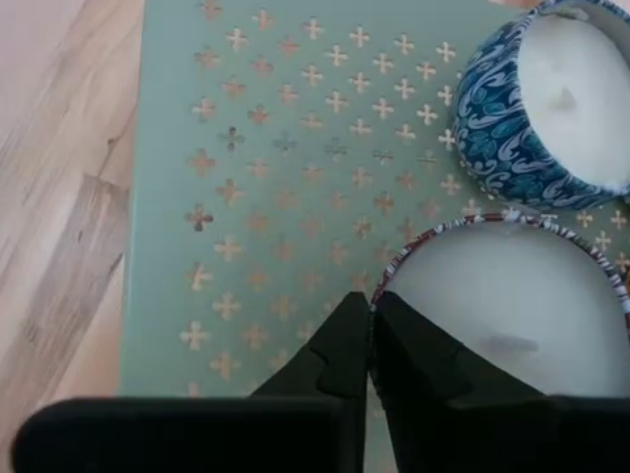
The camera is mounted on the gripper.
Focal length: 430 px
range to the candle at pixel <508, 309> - 0.11 metres.
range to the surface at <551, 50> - 0.13 metres.
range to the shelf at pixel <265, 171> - 0.13 metres.
